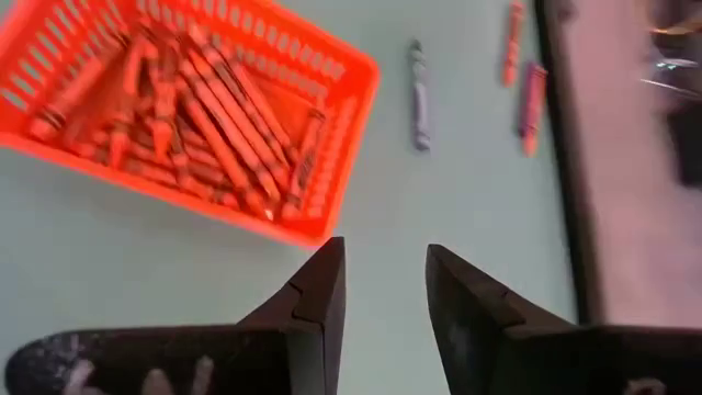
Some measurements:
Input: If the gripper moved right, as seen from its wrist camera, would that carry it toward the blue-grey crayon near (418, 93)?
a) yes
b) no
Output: a) yes
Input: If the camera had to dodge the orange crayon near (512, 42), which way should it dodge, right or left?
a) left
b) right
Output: a) left
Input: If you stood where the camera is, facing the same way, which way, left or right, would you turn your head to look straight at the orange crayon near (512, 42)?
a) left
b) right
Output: b) right
